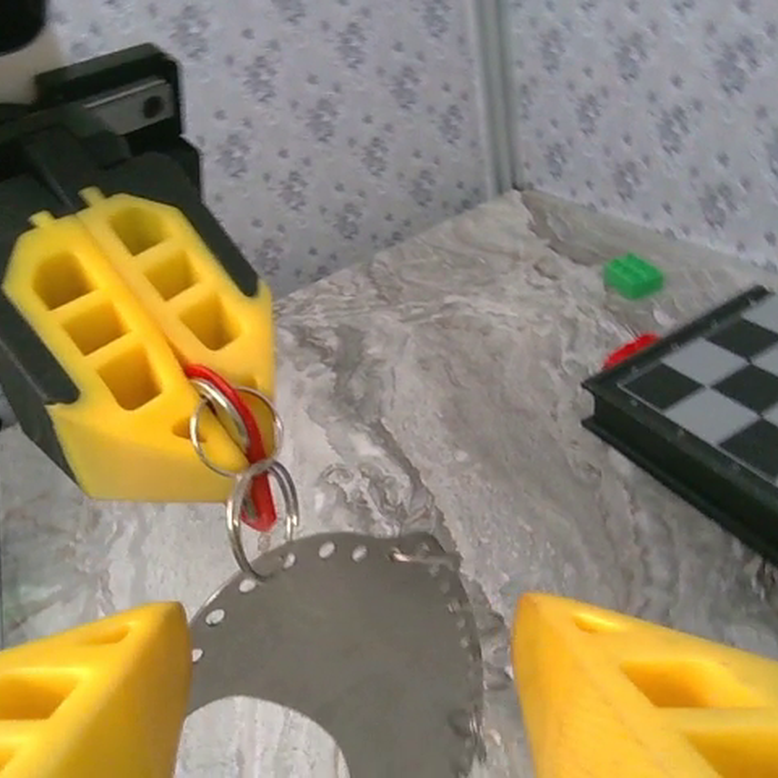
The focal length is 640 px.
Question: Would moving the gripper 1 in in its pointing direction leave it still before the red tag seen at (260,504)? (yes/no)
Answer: yes

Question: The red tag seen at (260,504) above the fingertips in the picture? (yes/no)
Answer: yes

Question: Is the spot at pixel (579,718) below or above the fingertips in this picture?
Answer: below

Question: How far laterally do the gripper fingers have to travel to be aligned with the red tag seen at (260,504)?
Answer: left 1.9 cm

